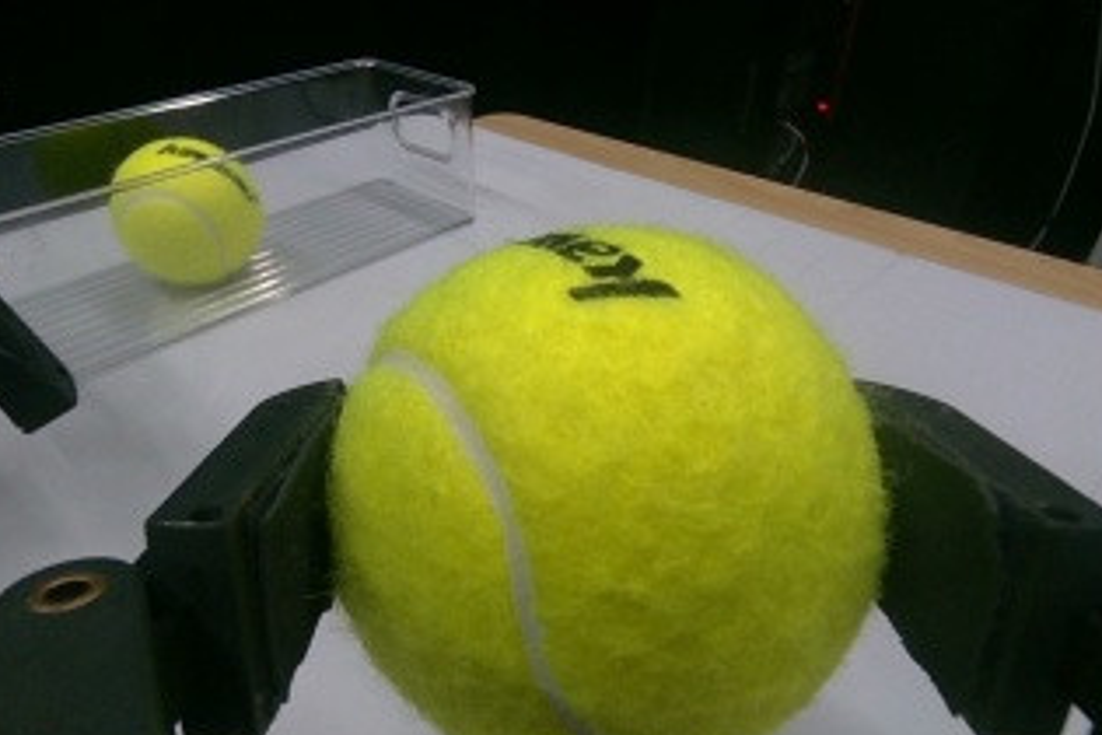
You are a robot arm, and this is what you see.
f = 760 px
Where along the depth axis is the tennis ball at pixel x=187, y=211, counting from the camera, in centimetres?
approx. 30.9 centimetres
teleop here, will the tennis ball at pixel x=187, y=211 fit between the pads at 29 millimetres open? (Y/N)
N
